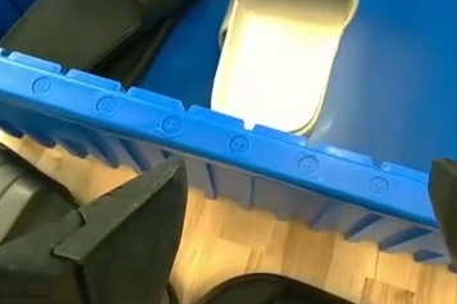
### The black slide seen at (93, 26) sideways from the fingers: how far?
left 0.156 m

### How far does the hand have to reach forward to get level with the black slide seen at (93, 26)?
0.230 m

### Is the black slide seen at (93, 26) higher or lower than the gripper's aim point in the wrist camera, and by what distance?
up 0.003 m

